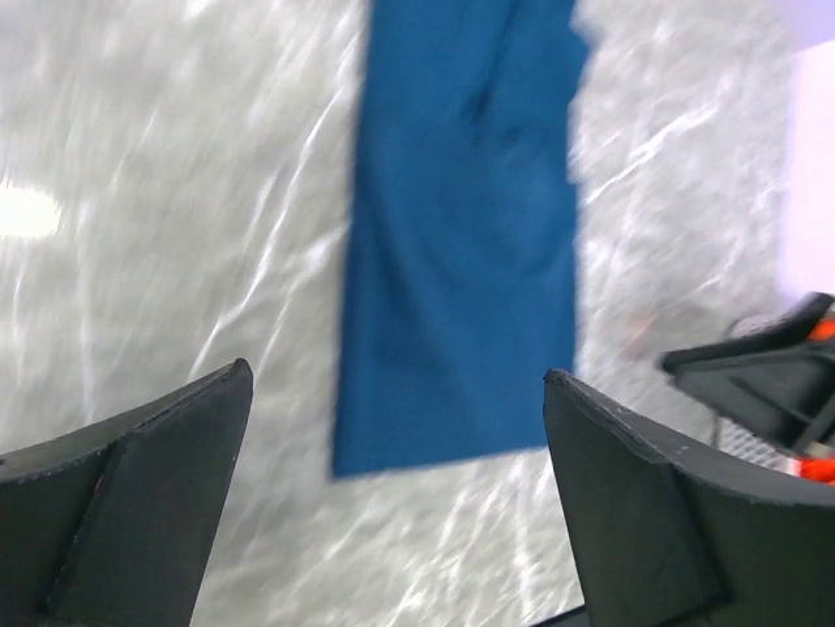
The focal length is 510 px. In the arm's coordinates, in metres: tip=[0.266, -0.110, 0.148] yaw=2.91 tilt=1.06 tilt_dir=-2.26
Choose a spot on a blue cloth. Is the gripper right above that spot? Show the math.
Blue cloth: at (462, 284)
Going straight down, the gripper lands at: (234, 353)
Offset right in the image ≈ 0.137 m
Offset up in the image ≈ 0.043 m
Image right, in the arm's axes = (cos(yaw), sin(yaw)) = (cos(2.91), sin(2.91)) = (-0.973, 0.230)
Image up, in the arm's axes = (-sin(yaw), cos(yaw)) = (-0.230, -0.973)
Move = offset right × image right + offset up × image up = 0.137 × (-0.973, 0.230) + 0.043 × (-0.230, -0.973) = (-0.143, -0.010) m
Goal = tip + move = (0.266, -0.110) + (-0.143, -0.010) = (0.123, -0.120) m
Length of the move = √((-0.143)² + (-0.010)²) = 0.143 m
Lined up (within 0.02 m)? 0.143 ≥ 0.02, so no
